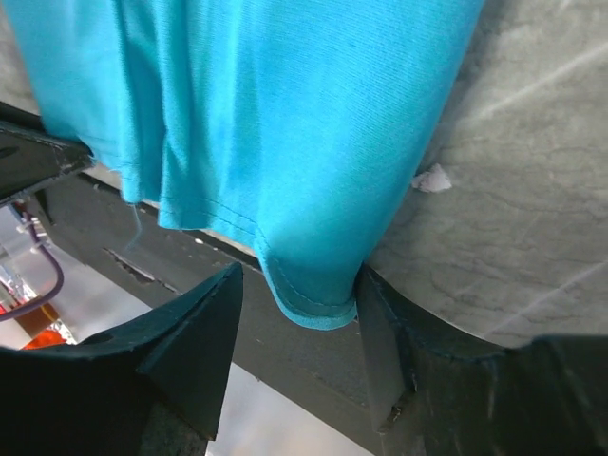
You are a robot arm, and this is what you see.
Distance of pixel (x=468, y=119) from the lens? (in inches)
Around 3.7 in.
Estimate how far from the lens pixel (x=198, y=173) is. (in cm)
Around 16.0 cm.
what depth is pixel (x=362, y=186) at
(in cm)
Around 11.0 cm.
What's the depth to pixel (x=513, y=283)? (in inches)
Around 4.5 in.
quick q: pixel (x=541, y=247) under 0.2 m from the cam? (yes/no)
Yes.
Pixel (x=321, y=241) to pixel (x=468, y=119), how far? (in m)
Around 0.060 m.
